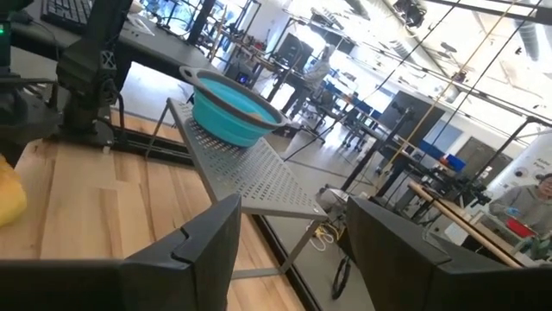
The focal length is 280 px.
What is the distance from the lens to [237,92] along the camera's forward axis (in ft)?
2.10

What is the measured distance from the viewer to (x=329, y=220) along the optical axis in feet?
9.47

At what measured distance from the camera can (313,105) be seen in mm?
4756

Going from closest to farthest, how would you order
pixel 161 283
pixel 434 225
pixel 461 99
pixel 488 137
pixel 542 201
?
1. pixel 161 283
2. pixel 542 201
3. pixel 434 225
4. pixel 488 137
5. pixel 461 99

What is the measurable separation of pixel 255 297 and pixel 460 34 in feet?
16.51

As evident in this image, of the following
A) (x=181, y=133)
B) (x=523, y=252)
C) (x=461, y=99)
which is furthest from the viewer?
(x=461, y=99)

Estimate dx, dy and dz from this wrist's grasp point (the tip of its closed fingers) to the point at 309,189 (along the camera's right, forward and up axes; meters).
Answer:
(0.431, 3.325, -0.379)

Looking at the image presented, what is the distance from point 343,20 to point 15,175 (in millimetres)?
5046

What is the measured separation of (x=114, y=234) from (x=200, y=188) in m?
0.24

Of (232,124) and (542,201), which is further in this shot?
(542,201)

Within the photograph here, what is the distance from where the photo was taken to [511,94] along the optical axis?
4130mm

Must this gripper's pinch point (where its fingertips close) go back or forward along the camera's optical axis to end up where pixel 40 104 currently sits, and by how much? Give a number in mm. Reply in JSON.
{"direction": "forward", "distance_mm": 235}

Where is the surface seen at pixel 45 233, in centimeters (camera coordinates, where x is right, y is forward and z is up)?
(-29.7, 36.0, -9.9)

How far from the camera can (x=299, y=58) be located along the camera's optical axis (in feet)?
14.12

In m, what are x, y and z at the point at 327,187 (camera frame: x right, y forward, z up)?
(0.698, 3.610, -0.385)

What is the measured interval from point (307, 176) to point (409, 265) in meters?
3.76

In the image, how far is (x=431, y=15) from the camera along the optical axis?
4.22m

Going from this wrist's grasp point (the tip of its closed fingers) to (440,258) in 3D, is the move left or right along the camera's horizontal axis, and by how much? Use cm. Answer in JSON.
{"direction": "right", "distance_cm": 2.6}

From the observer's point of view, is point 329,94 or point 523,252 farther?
point 329,94

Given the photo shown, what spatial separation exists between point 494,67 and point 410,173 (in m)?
2.56

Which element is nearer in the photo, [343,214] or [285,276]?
[285,276]

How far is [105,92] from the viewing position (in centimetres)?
51.0

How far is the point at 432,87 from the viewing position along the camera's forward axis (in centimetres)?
446.0

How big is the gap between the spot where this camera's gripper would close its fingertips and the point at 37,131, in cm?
37.9

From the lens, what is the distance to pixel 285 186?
0.51 metres

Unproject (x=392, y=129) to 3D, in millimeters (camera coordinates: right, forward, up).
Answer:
(1258, 2948, 296)

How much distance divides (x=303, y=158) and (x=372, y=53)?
2116mm
